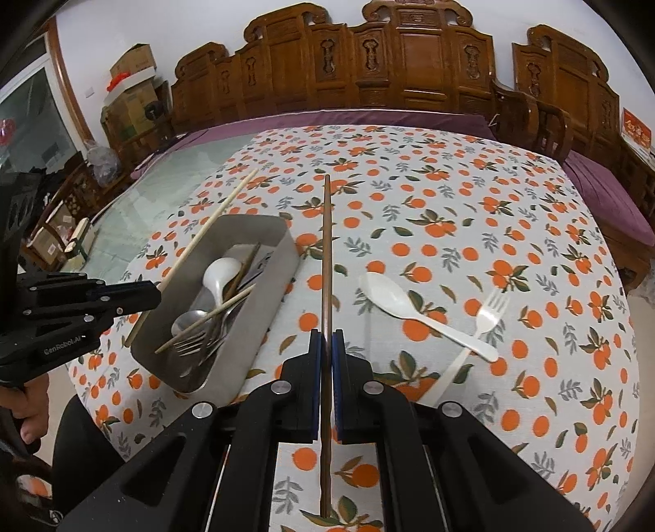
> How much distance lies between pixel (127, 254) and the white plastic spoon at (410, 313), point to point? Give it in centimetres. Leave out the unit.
53.7
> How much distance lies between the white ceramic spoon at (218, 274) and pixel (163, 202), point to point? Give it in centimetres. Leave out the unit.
40.1
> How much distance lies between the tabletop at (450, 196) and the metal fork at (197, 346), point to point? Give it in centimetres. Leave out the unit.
39.2
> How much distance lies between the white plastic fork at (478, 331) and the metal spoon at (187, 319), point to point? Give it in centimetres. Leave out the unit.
30.8
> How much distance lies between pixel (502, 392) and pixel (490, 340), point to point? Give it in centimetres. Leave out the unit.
5.4
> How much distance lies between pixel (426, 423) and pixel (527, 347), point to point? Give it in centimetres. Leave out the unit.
20.7
